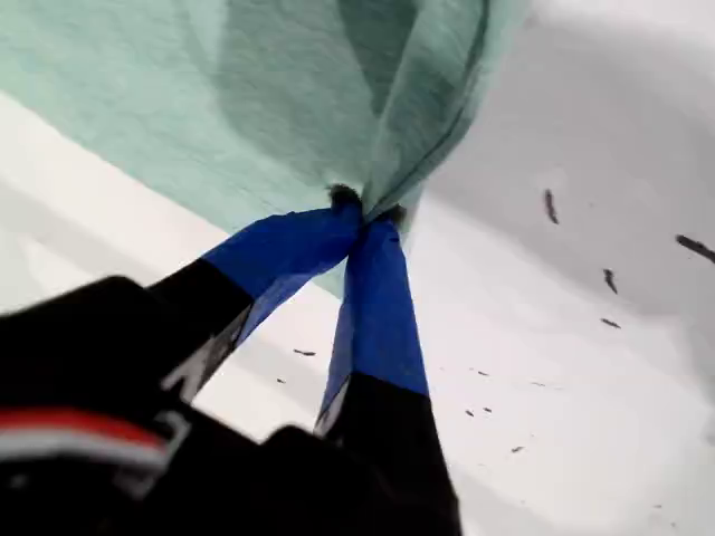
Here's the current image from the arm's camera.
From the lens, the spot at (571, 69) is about fifteen centimetres away.
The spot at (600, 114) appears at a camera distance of fifteen centimetres.
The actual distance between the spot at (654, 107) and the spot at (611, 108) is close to one centimetre.
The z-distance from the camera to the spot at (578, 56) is fifteen centimetres.
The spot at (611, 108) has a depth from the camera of fifteen centimetres.
